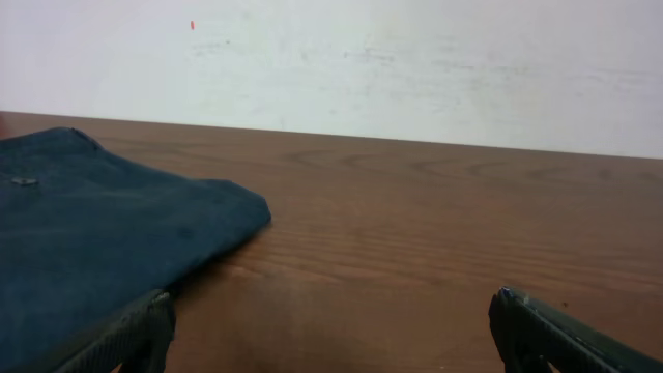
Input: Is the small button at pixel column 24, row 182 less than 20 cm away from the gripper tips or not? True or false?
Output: False.
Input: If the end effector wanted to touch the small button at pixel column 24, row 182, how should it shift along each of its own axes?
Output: 27.0 cm to the left; 5.2 cm down; 19.1 cm forward.
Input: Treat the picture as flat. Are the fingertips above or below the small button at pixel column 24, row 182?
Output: Below.
